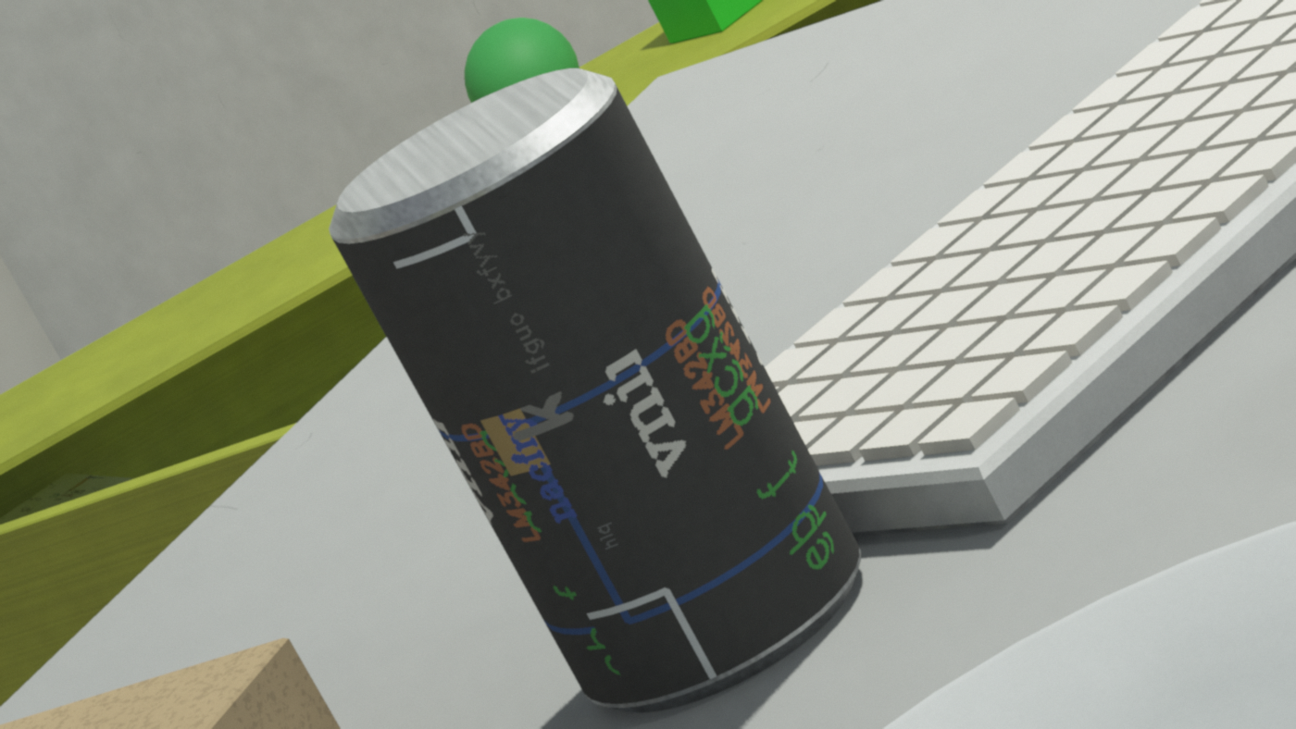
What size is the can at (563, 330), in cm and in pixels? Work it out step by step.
True size ≈ 13.3 cm
Edges: (448, 114), (749, 678)
Apparent size = √((749 − 448)² + (678 − 114)²) = 639 px
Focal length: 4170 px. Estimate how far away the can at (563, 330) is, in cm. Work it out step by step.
Depth = focal length × true size / apparent size = 4170 × 13.3 / 639 = 86.8 cm
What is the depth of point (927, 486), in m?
0.874
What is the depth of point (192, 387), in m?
2.493
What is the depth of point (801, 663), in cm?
85.1
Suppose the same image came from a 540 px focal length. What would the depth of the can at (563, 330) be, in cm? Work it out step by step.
Depth = focal length × true size / apparent size = 540 × 13.3 / 639 = 11.2 cm
